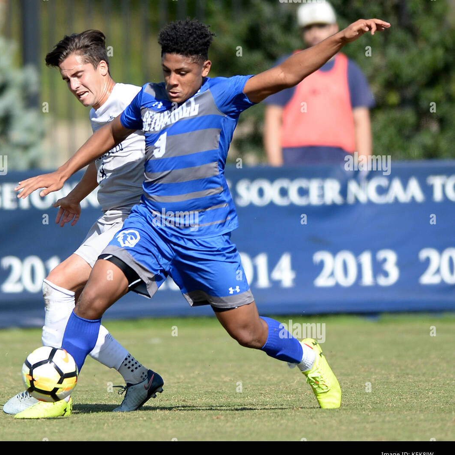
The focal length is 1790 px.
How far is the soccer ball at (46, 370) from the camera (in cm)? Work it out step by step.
Endpoints: (21, 373), (78, 373)
Real size ≈ 28.0 cm
Size in the image = 78 - 21 = 57 px
Depth = focal length × real size / size in the image = 1790 × 28.0 / 57 = 879.3 cm
